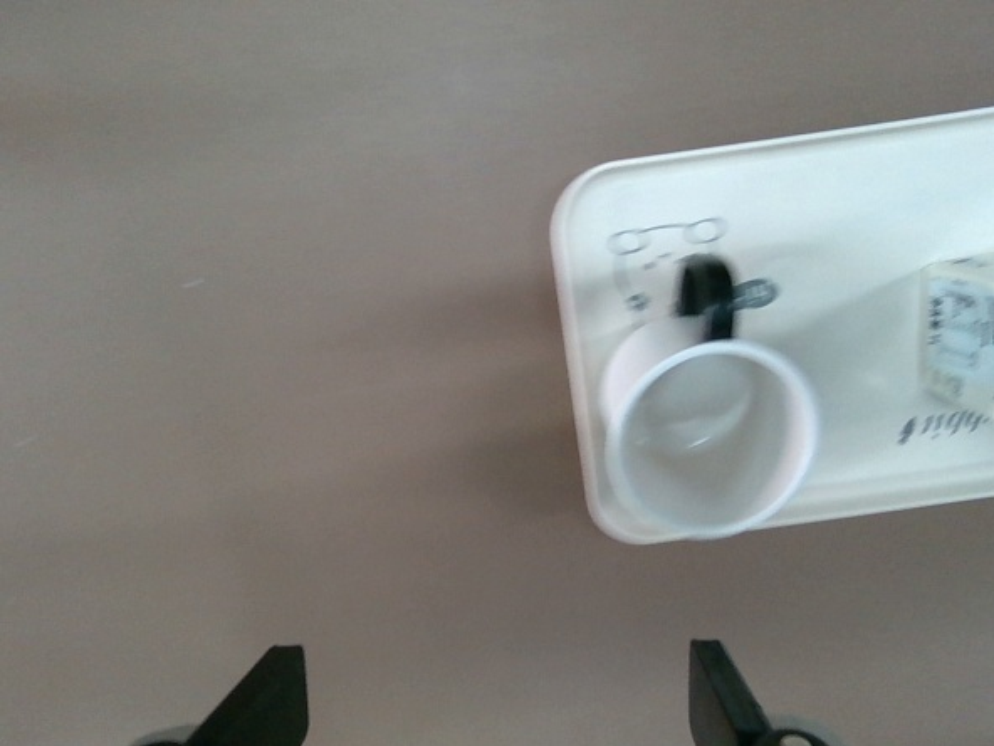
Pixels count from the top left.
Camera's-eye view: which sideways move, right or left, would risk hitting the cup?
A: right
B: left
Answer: A
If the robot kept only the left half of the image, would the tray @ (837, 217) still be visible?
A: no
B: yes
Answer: A
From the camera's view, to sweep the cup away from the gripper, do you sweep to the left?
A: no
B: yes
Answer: A
